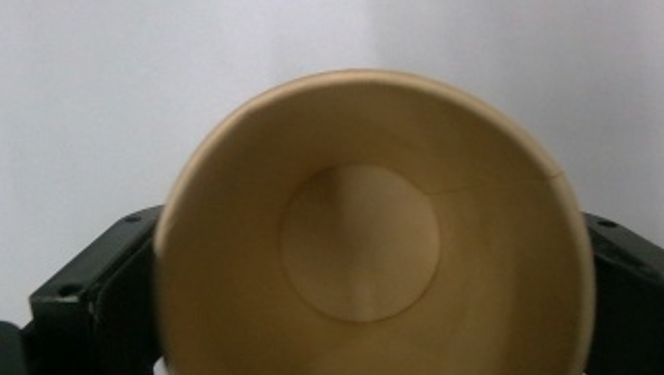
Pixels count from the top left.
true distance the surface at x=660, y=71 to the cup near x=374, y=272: 11.1 cm
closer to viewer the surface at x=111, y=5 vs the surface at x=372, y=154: the surface at x=372, y=154
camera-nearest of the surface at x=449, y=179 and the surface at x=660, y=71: the surface at x=449, y=179
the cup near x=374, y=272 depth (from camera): 15.0 cm
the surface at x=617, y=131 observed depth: 14.9 cm
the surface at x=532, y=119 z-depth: 15.0 cm
